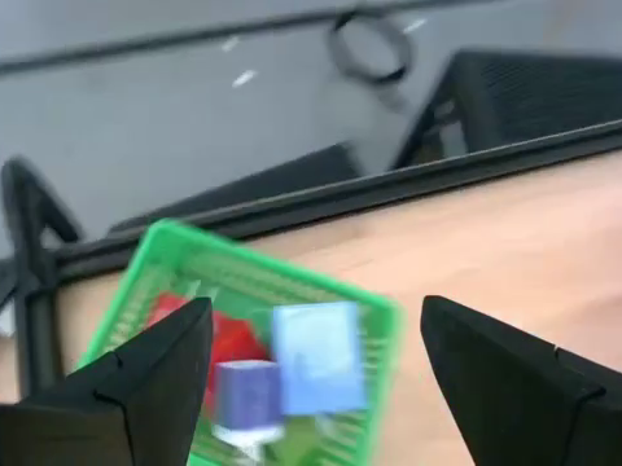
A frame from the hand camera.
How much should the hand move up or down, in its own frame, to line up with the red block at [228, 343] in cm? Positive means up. -7.5
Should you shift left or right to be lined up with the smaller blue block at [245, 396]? left
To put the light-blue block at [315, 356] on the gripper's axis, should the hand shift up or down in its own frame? down
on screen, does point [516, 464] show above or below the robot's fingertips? below
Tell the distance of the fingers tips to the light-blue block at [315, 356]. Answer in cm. 11.4
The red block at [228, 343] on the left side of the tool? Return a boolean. true
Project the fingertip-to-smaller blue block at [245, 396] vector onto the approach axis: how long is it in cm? 6.3
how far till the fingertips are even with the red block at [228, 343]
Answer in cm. 9.6
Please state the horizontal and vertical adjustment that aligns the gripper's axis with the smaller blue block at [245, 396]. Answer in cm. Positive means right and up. [-2.5, -8.2]
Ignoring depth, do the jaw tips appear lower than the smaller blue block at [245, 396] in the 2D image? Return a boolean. false
